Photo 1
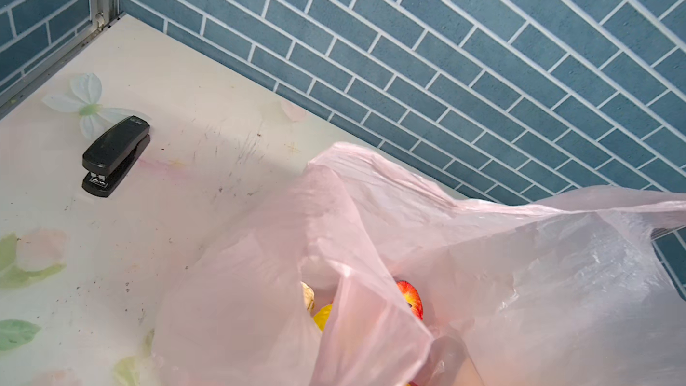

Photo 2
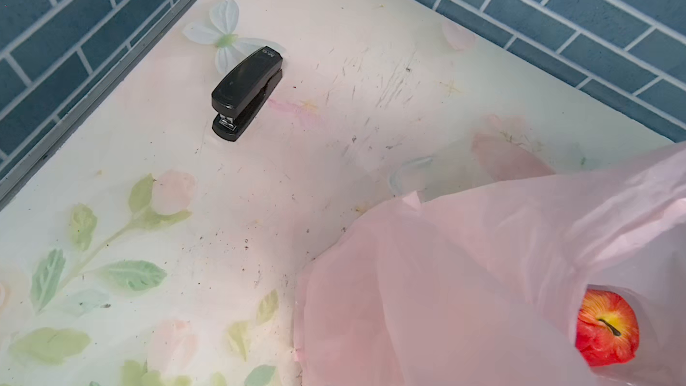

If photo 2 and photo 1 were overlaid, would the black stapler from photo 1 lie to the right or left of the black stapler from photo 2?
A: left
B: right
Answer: A: left
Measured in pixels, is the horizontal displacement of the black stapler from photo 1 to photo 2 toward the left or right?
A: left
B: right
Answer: B: right
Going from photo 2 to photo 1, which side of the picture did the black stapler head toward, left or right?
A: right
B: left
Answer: B: left
